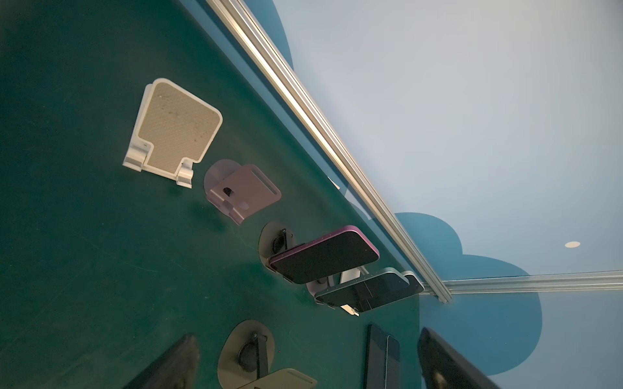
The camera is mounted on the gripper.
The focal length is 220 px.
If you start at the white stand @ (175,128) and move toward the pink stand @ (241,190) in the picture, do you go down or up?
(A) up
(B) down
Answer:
B
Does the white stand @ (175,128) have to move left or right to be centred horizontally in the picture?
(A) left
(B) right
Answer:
B
